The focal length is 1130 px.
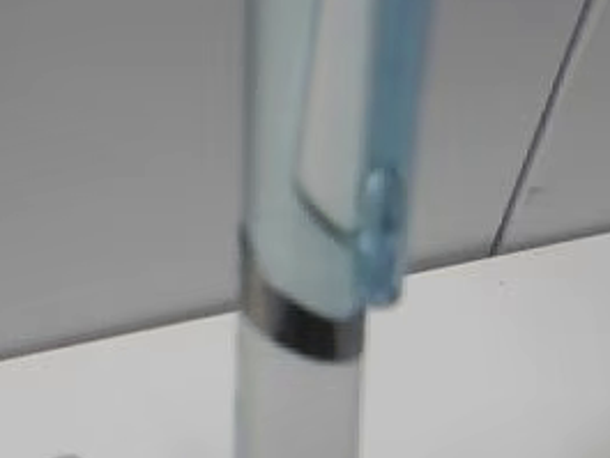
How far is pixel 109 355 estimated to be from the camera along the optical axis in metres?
0.325

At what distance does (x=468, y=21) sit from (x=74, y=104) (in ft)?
0.370

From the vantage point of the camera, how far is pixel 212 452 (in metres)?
0.305

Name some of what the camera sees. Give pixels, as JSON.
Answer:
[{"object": "blue-capped pen", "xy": [311, 146]}]

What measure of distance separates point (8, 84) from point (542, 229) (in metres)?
0.203

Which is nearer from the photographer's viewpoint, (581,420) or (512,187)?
(581,420)

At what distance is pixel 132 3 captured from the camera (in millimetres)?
269

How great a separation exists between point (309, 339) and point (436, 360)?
0.865 feet

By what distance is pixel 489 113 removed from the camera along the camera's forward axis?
0.348 meters

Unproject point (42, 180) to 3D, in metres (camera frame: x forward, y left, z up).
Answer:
(0.290, 0.067, 0.012)

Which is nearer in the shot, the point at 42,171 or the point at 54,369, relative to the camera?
the point at 42,171

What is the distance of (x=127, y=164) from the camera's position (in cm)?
29.9

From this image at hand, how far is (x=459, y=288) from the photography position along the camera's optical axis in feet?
1.224

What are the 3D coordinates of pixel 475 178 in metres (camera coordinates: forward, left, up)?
(0.365, -0.054, 0.016)

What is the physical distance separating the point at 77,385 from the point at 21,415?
0.060 ft

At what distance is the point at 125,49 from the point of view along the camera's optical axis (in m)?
0.277

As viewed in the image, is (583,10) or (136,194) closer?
(136,194)

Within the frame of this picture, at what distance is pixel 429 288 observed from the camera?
1.218 ft
